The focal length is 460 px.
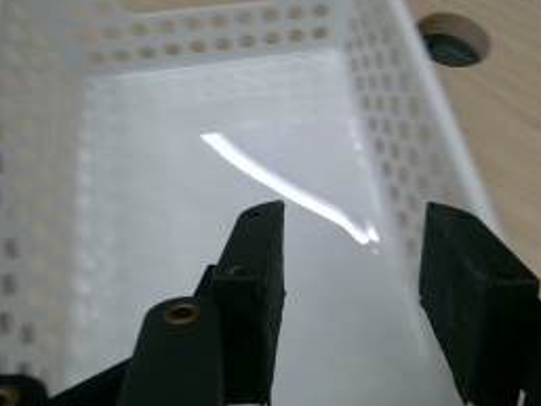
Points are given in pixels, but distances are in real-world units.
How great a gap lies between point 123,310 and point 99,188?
67mm

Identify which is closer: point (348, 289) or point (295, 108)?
point (348, 289)

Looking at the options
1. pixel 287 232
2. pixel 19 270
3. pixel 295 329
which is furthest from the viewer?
pixel 287 232

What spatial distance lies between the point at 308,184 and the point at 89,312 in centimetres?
11.8

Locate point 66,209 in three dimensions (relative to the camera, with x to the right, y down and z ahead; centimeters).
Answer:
(-9.5, 0.3, 22.3)

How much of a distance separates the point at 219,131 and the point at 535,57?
19.9 cm

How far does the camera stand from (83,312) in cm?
21.0

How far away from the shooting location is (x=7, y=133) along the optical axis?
18.7 centimetres

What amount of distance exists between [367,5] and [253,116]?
0.083 metres

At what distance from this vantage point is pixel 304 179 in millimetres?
235

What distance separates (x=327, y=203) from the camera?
8.99 inches

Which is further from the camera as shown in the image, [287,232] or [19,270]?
[287,232]

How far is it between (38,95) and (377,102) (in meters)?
0.158

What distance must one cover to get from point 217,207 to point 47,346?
9.3cm

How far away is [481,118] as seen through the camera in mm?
250

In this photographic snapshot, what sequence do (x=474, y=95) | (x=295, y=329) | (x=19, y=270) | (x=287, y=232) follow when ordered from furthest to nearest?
(x=474, y=95)
(x=287, y=232)
(x=295, y=329)
(x=19, y=270)

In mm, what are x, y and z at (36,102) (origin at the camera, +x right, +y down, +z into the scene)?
(-104, -46, 215)

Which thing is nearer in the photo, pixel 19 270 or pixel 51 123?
pixel 19 270

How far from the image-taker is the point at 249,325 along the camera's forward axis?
0.071 metres

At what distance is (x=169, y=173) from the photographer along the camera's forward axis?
0.242 meters

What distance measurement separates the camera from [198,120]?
0.843 feet

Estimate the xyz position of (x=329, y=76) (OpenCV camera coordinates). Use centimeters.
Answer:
(3.5, -7.5, 26.8)

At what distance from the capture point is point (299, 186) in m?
0.233
